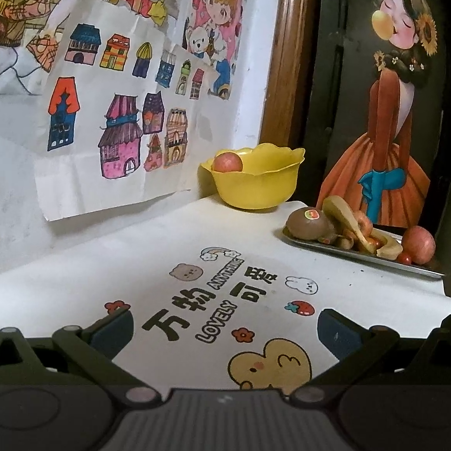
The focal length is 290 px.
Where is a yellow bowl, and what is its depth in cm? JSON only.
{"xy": [256, 183], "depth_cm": 52.5}
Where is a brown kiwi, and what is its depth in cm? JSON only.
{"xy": [309, 224], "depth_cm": 41.2}
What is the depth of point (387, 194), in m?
1.033
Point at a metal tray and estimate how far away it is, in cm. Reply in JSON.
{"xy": [413, 270], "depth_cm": 37.9}
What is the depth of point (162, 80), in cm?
38.3
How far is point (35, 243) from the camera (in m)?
0.260
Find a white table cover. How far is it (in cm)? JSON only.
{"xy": [215, 294], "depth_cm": 28.0}
